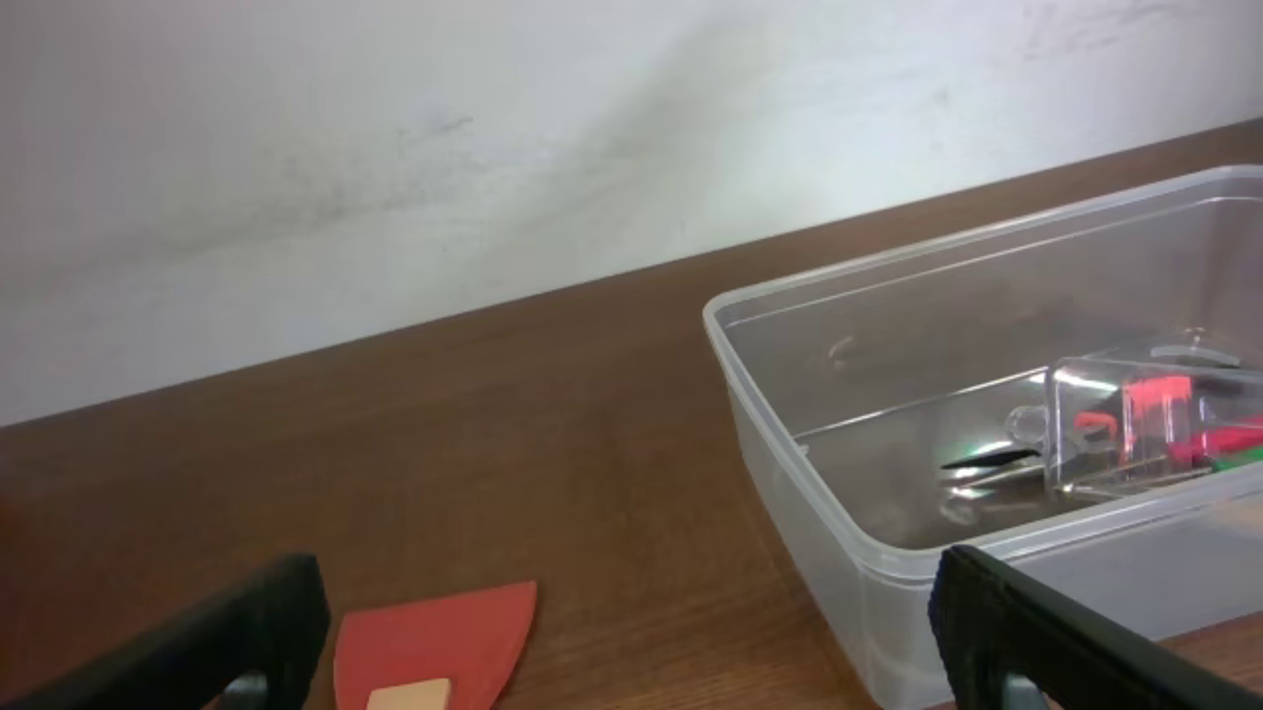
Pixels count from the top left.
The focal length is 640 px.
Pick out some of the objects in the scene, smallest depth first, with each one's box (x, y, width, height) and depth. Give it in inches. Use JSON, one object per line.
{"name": "red flat object", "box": [334, 582, 203, 128], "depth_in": 11.3}
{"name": "clear plastic container", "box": [1044, 359, 219, 142], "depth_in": 13.1}
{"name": "clear plastic container", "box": [705, 168, 558, 540], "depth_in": 14.2}

